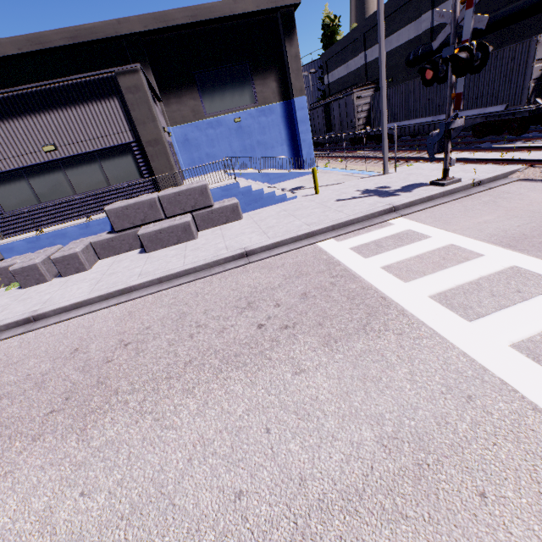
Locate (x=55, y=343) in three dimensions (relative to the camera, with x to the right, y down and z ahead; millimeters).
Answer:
(-4949, 1663, 6223)

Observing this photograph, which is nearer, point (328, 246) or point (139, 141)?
point (328, 246)

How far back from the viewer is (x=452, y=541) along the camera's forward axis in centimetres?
212

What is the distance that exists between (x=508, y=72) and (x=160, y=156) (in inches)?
661

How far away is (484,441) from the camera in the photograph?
2.66 meters

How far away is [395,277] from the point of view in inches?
219

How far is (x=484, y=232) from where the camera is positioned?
6426 mm

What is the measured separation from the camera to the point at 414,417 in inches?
118

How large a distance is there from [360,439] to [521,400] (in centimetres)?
179

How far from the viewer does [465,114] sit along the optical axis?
15258mm

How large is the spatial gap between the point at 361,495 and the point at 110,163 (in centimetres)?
1417

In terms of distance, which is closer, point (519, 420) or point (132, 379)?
point (519, 420)

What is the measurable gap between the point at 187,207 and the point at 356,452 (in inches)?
396

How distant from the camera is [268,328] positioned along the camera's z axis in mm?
5004

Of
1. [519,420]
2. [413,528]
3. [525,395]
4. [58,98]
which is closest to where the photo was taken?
[413,528]

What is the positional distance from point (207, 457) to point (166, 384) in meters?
1.53

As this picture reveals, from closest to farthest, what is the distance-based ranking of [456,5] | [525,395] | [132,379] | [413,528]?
[413,528]
[525,395]
[132,379]
[456,5]

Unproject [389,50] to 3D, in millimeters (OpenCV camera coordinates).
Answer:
(11014, -20568, 25266)

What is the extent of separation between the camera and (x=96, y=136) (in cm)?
1143

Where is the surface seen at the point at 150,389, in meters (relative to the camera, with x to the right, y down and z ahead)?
(-1.90, 1.87, 4.27)

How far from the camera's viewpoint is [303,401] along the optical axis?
3490 millimetres

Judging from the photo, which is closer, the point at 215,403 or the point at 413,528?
the point at 413,528

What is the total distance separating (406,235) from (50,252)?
12272 millimetres
